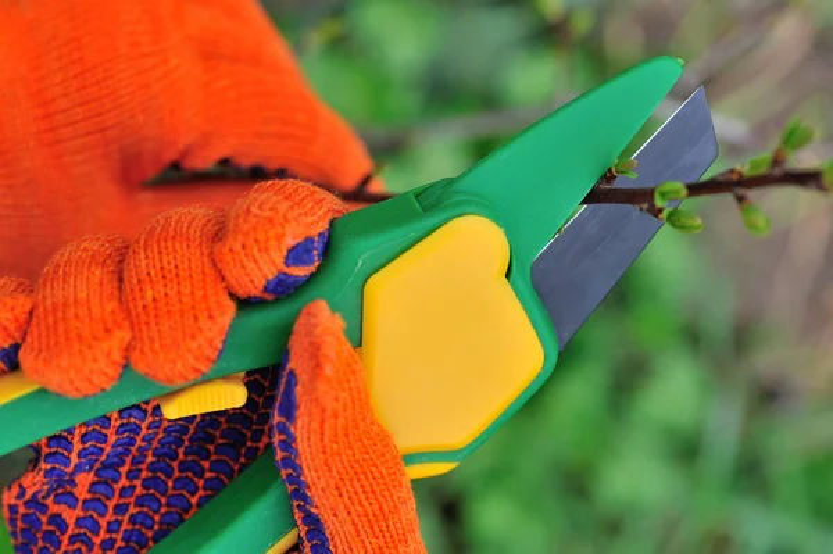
the yellow plastic part @ (x=447, y=338) depth estimate (centimeters): 24.1
the yellow plastic part @ (x=447, y=338) physical width (centimeters): 3.5
farthest of the metal blade @ (x=621, y=227) and the thin twig @ (x=710, y=186): metal blade
